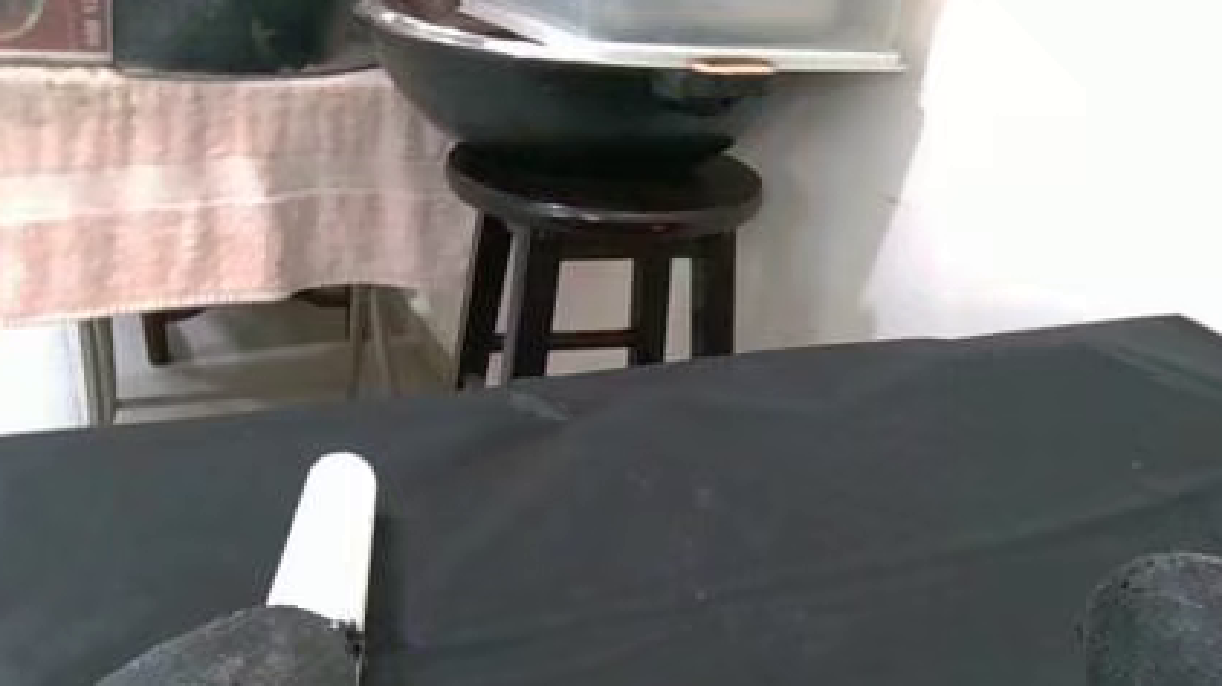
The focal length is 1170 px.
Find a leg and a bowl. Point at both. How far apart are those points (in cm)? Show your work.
Leg: at (490, 233), depth ≈ 89.8 cm
Bowl: at (490, 88), depth ≈ 82.3 cm
Gap in the image plane ≈ 8.5 cm
Depth gap = 89.8 - 82.3 = 7.5 cm
Total distance = √(gap in the image plane² + depth gap²) = √(8.5² + 7.5²) = 11.3 cm
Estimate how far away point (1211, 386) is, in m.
0.659
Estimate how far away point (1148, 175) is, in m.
0.693
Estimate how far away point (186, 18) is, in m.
0.963
